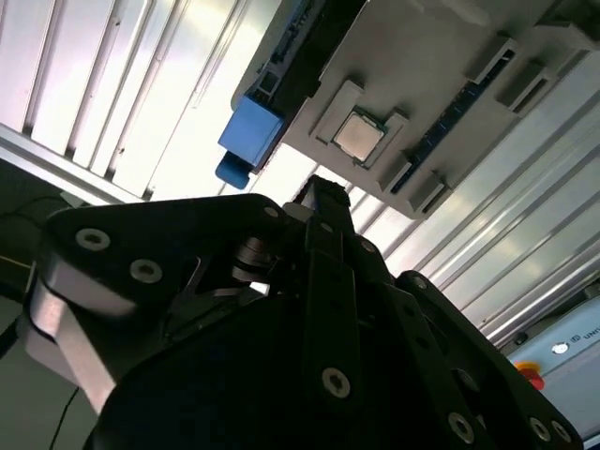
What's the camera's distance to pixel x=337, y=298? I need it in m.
0.089 m from the camera.

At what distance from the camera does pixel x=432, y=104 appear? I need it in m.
It's roughly 0.304 m from the lens.

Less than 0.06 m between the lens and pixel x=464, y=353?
Nope

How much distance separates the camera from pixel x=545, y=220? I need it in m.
Looks like 0.363 m.

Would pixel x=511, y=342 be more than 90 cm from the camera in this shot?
Nope

